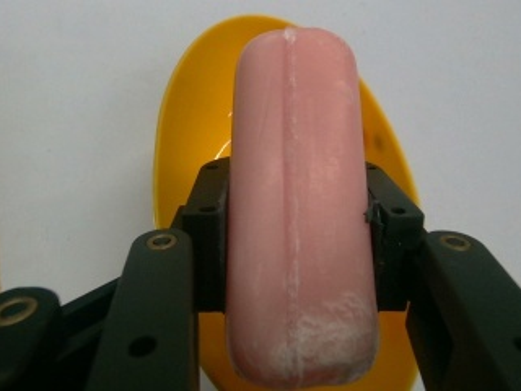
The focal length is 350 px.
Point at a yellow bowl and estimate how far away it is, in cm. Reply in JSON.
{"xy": [194, 121], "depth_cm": 11.8}
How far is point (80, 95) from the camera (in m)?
0.17
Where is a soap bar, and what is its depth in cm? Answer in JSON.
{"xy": [300, 310], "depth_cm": 5.9}
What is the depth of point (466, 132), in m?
0.17
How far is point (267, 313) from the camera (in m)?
0.06
